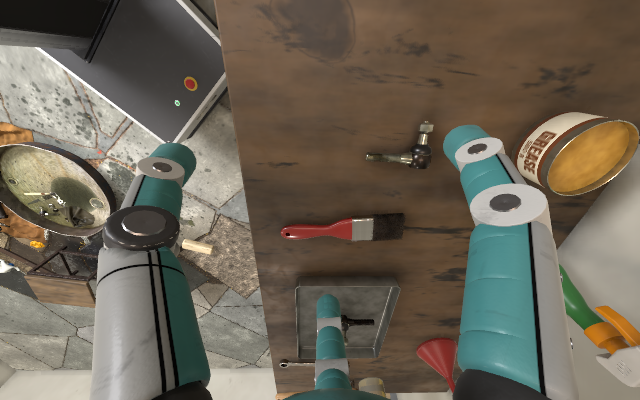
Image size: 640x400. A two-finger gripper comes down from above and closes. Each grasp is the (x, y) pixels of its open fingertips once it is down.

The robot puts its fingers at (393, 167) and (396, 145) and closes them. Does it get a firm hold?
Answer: Yes

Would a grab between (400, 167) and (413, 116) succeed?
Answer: Yes

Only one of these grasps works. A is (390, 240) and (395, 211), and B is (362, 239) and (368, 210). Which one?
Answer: B

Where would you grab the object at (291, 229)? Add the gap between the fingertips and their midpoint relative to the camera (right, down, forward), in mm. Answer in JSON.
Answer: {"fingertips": [[341, 212], [341, 240]], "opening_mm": 65, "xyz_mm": [40, 50, 411]}

